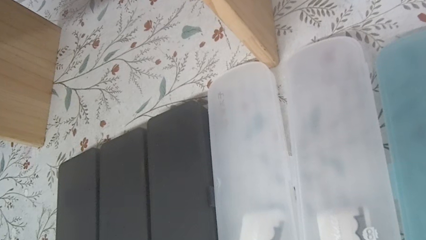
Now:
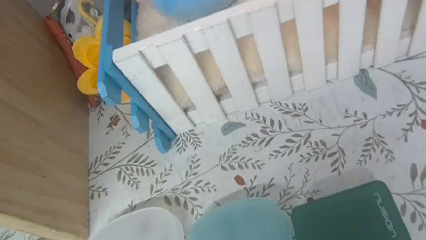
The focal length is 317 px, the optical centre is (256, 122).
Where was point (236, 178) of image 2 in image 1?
[420, 16]
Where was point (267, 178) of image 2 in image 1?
out of view
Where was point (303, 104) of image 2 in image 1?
out of view
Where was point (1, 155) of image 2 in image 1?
out of view
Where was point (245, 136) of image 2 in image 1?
out of view
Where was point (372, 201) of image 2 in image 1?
out of view
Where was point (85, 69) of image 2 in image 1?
out of view
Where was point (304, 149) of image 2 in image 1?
out of view
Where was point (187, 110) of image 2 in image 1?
out of view
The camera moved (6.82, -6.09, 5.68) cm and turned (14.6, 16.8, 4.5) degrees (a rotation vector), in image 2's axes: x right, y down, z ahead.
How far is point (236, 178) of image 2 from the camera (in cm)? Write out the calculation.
Match in image 1: (420, 16)
Lens distortion: small, but non-square pixels can throw off triangulation
Depth by eye ≈ 26.5 cm
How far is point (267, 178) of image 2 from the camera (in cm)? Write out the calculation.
Match in image 1: out of view, so can't triangulate
Depth by eye ≈ 25.9 cm
